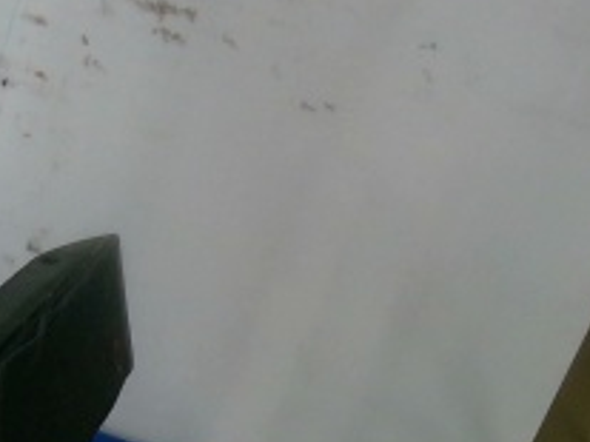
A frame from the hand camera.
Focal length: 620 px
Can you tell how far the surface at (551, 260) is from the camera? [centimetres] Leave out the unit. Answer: 28.3
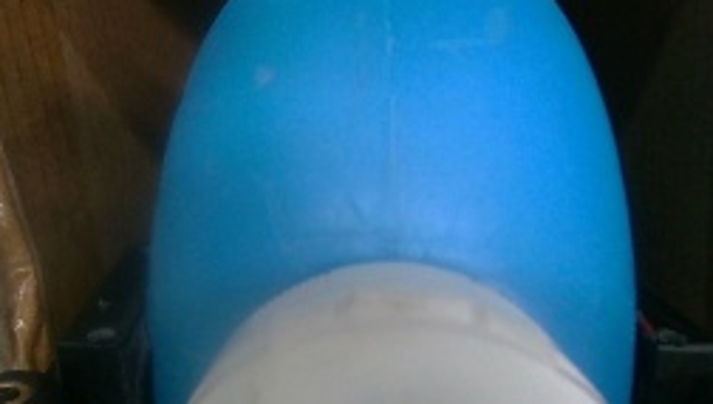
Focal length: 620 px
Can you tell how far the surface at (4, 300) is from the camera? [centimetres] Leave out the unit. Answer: 6.3
